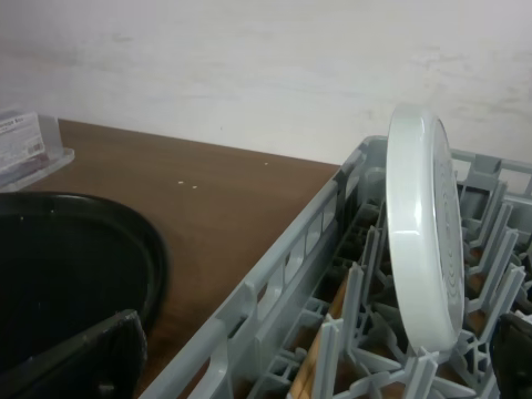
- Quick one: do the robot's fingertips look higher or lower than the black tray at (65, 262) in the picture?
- Lower
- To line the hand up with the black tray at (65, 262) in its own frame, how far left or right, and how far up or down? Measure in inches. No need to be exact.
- Left by 10 in and down by 5 in
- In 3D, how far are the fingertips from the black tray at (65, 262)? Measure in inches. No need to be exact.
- Around 15 in
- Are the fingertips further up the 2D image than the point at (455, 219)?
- No
